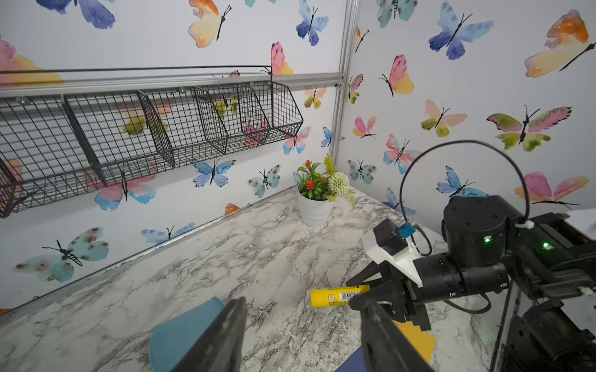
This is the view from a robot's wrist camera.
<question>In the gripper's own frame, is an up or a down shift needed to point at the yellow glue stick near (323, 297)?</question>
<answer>down</answer>
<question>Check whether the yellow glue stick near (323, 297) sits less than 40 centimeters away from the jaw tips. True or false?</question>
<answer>true</answer>
